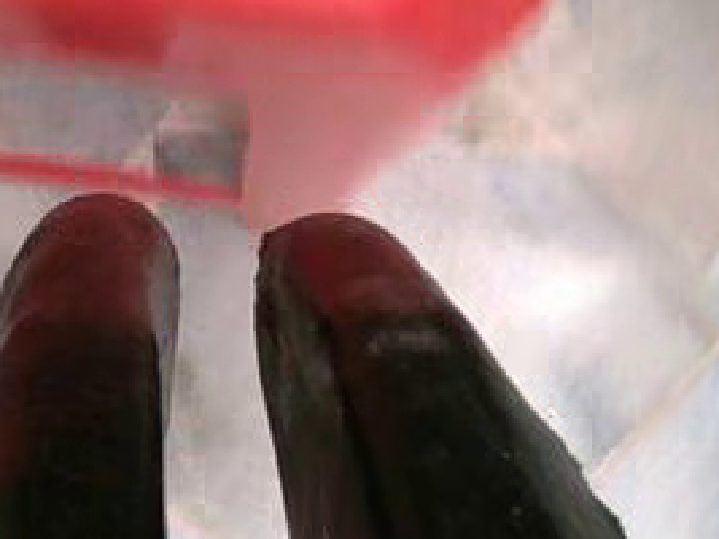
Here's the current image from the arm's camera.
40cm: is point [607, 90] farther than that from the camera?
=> Yes.
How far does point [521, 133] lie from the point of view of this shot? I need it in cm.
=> 62.0cm.
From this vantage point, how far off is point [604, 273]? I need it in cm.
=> 63.4cm.
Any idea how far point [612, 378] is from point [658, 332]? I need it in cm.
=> 3.6cm.
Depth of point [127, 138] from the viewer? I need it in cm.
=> 57.7cm.
